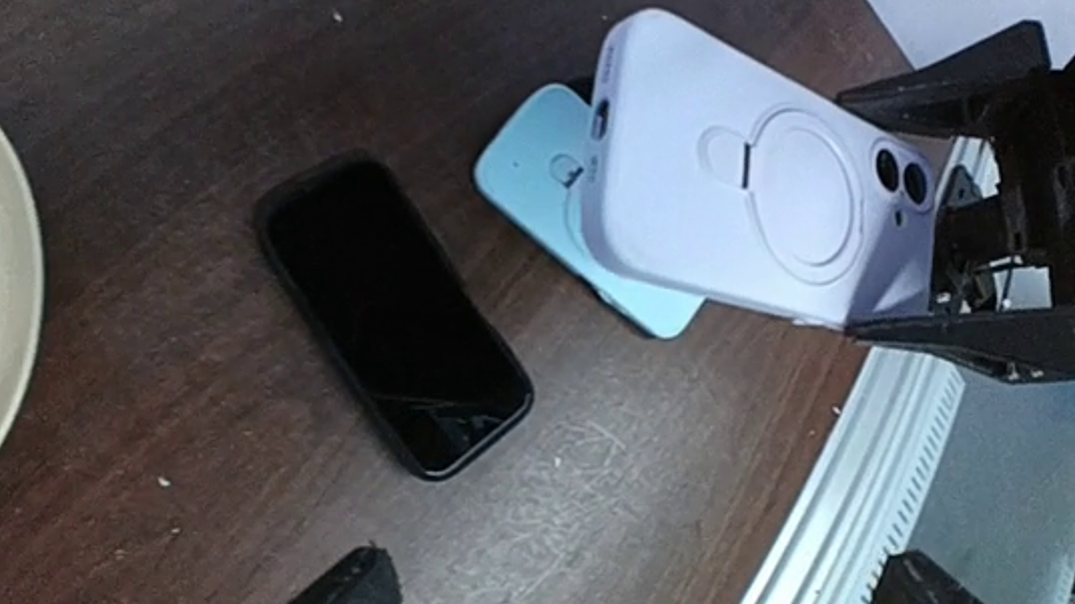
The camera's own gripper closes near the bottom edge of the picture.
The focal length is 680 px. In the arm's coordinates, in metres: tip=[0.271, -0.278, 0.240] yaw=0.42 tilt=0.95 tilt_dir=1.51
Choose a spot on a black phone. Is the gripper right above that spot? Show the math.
Black phone: at (353, 249)
Going straight down, the gripper lands at: (360, 516)
Gap right in the image ≈ -0.018 m
Gap up in the image ≈ 0.122 m
Image right, in the arm's axes = (cos(yaw), sin(yaw)) = (cos(0.42), sin(0.42)) = (0.913, 0.408)
Image up, in the arm's axes = (-sin(yaw), cos(yaw)) = (-0.408, 0.913)
Move = gap right × image right + gap up × image up = -0.018 × (0.913, 0.408) + 0.122 × (-0.408, 0.913) = (-0.066, 0.104) m
Target = tip + move = (0.271, -0.278) + (-0.066, 0.104) = (0.205, -0.174) m
Distance to move = √((-0.066)² + 0.104²) = 0.123 m
Lined up (within 0.02 m)? 0.123 ≥ 0.02, so no
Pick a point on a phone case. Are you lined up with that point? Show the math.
Phone case: at (307, 179)
Going straight down, the gripper lands at: (360, 516)
Gap right in the image ≈ -0.047 m
Gap up in the image ≈ 0.152 m
Image right, in the arm's axes = (cos(yaw), sin(yaw)) = (cos(0.42), sin(0.42)) = (0.913, 0.408)
Image up, in the arm's axes = (-sin(yaw), cos(yaw)) = (-0.408, 0.913)
Move = gap right × image right + gap up × image up = -0.047 × (0.913, 0.408) + 0.152 × (-0.408, 0.913) = (-0.105, 0.120) m
Target = tip + move = (0.271, -0.278) + (-0.105, 0.120) = (0.166, -0.158) m
Distance to move = √((-0.105)² + 0.120²) = 0.159 m
Lined up (within 0.02 m)? 0.159 ≥ 0.02, so no
